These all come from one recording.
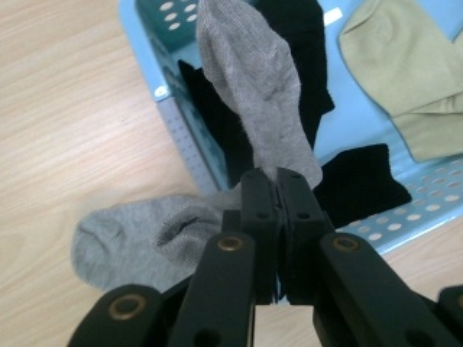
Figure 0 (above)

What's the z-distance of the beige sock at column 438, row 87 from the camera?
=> 0.254 m
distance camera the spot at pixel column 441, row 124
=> 0.263 m
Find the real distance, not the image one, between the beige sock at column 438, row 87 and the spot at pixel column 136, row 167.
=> 0.260 m
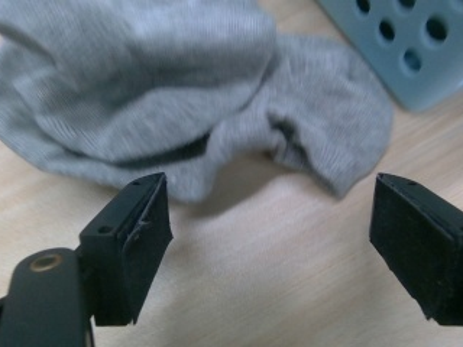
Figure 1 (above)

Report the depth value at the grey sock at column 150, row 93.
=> 0.109 m
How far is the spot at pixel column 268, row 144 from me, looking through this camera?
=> 0.116 m
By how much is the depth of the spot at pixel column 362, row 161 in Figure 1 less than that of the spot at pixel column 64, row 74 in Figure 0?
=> 0.132 m
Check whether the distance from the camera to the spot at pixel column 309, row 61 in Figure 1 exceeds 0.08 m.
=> yes
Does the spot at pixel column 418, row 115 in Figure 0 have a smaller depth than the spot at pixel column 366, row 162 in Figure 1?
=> no
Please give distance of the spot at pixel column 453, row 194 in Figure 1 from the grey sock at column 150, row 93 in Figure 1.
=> 0.119 m
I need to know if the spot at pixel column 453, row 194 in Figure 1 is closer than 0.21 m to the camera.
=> yes
